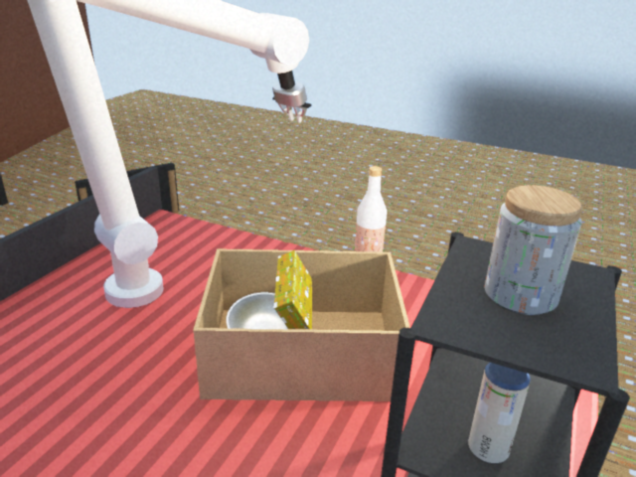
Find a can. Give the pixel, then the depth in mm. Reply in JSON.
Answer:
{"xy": [498, 412], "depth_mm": 669}

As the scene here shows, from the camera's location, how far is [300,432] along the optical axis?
40.22 inches

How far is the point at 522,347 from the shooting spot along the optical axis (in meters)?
0.60

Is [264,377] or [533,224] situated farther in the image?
[264,377]

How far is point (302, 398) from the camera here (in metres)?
1.09

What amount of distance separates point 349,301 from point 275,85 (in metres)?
0.60

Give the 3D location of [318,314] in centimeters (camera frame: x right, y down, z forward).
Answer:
(0.1, 18.4, 134.0)

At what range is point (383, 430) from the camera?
103.2 cm

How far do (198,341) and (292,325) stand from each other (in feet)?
0.59

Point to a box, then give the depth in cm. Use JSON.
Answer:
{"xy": [293, 292], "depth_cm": 106.8}

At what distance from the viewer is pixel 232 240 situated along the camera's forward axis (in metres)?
1.66

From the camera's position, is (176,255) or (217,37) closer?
(217,37)

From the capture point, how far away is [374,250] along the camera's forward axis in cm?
145.9

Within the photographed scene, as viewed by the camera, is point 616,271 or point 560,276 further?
point 616,271

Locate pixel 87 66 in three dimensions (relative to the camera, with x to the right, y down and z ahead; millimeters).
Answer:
(-452, -339, 1085)

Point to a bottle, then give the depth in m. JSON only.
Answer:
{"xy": [371, 217], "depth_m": 1.410}

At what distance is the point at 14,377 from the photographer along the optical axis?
1125 mm

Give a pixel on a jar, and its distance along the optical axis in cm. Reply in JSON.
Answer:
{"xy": [533, 248], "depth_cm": 60.4}

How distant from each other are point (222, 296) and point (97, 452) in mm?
448

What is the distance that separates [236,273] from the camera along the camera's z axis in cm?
129.4

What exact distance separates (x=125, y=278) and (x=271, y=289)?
1.167 ft
